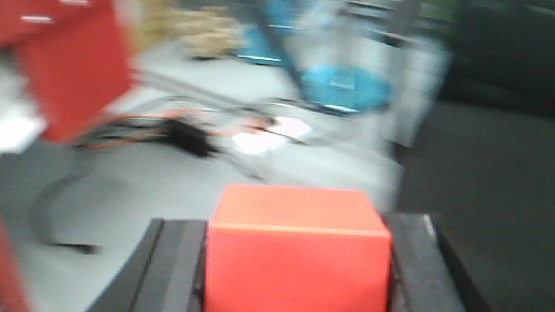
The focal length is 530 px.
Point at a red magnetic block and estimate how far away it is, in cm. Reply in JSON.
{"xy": [296, 265], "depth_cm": 9.3}
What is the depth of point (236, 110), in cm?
193.4
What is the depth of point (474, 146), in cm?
114.8
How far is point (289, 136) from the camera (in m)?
1.801
